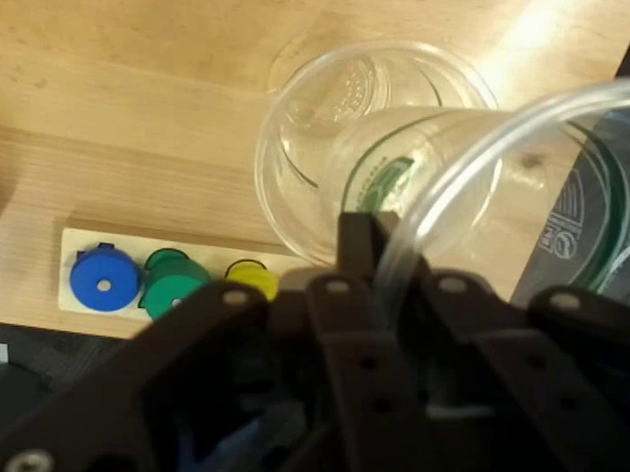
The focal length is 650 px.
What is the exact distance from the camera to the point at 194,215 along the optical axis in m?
0.372

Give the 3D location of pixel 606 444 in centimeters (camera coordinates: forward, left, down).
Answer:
(8.5, -3.6, 2.6)

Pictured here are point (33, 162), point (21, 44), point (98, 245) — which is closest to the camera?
point (21, 44)

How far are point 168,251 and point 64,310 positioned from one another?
0.080 meters

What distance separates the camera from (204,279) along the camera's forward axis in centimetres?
36.1

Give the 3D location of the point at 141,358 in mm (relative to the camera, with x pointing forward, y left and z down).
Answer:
(106, 29, 20)

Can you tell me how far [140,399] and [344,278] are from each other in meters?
0.053

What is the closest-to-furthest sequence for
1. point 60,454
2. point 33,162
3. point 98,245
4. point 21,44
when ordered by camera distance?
point 60,454 < point 21,44 < point 33,162 < point 98,245

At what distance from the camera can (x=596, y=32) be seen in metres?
0.358

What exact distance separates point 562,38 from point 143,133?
228 millimetres

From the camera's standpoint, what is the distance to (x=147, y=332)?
11.4 centimetres

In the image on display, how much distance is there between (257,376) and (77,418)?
1.61 inches

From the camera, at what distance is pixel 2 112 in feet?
1.070

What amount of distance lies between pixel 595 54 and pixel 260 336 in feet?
1.020

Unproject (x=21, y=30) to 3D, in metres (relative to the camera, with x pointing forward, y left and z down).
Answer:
(0.308, 0.144, -0.101)

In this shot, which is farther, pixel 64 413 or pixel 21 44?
pixel 21 44

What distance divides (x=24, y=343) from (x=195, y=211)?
128.0 cm

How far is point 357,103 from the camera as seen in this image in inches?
13.82

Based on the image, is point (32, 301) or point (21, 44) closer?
point (21, 44)

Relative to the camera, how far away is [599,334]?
0.395 ft

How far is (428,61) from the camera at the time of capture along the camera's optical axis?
348mm

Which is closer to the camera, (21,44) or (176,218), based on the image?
(21,44)

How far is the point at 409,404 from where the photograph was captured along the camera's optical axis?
0.092m
